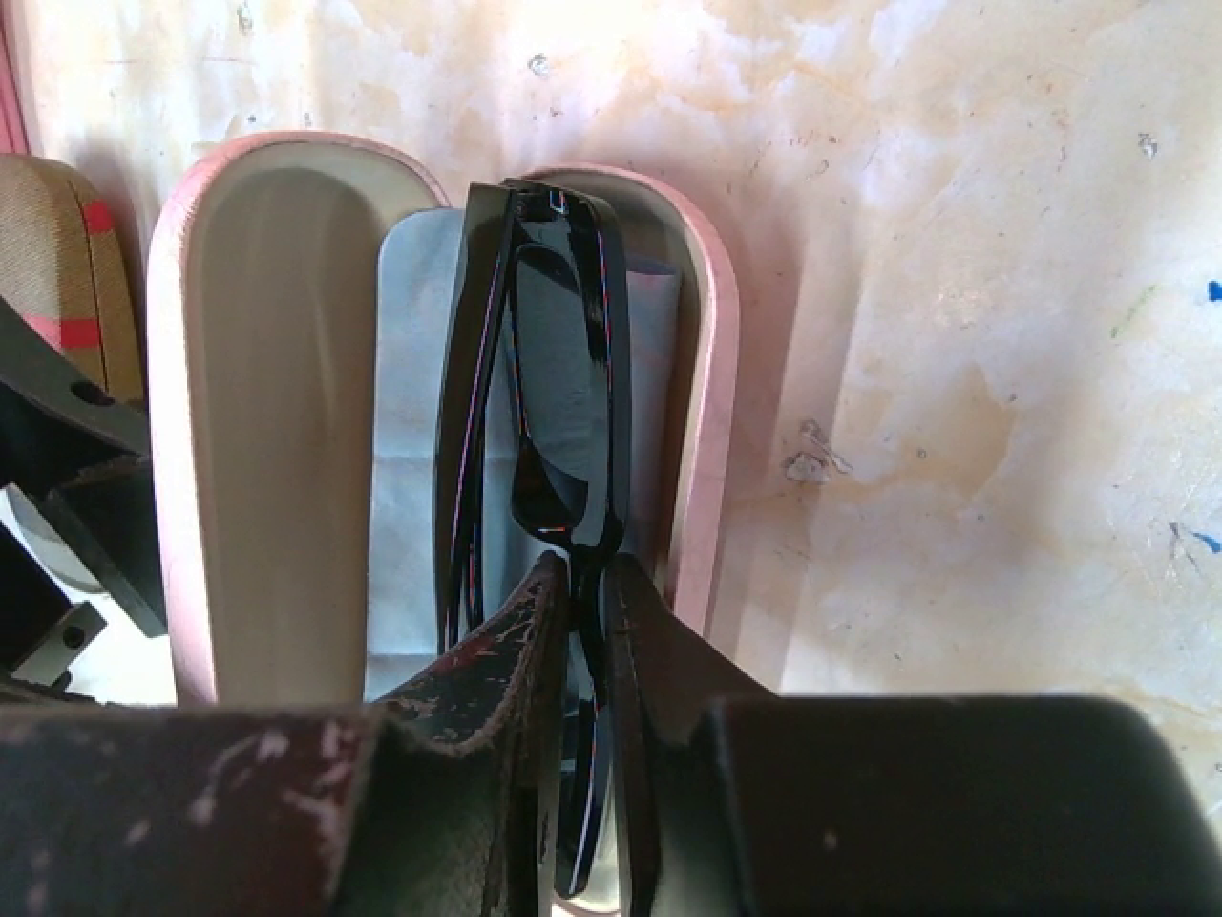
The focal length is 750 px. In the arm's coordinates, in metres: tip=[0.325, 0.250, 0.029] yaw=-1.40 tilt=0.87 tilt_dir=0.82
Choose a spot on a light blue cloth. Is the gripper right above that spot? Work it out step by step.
Light blue cloth: at (422, 249)
Going straight down, the gripper lands at: (637, 544)
Offset right in the image ~ -0.029 m
Offset up in the image ~ 0.061 m
Image right, in the arm's axes = (cos(yaw), sin(yaw)) = (cos(-1.40), sin(-1.40)) = (0.170, -0.985)
Image up, in the arm's axes = (-sin(yaw), cos(yaw)) = (0.985, 0.170)
Move = offset right * image right + offset up * image up = -0.029 * (0.170, -0.985) + 0.061 * (0.985, 0.170) = (0.055, 0.039) m
Target = tip + move = (0.325, 0.250) + (0.055, 0.039) = (0.380, 0.289) m
Length of the move = sqrt(0.055**2 + 0.039**2) = 0.067 m
Lined up (within 0.02 m)? 0.067 >= 0.02, so no
